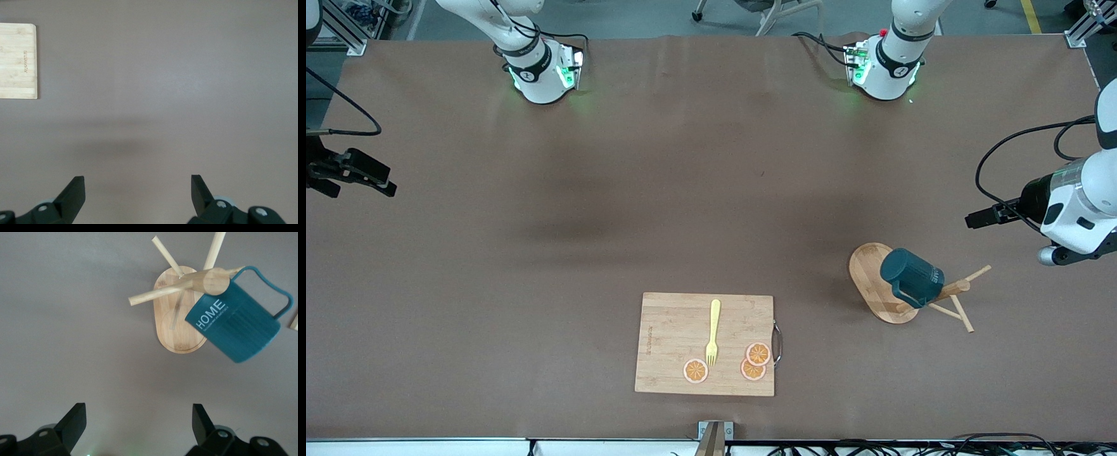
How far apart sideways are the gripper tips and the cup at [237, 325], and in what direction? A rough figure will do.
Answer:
right: 11 centimetres
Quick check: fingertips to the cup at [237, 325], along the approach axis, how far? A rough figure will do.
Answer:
6 centimetres
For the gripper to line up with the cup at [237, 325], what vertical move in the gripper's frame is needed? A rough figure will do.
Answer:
up: 8 centimetres
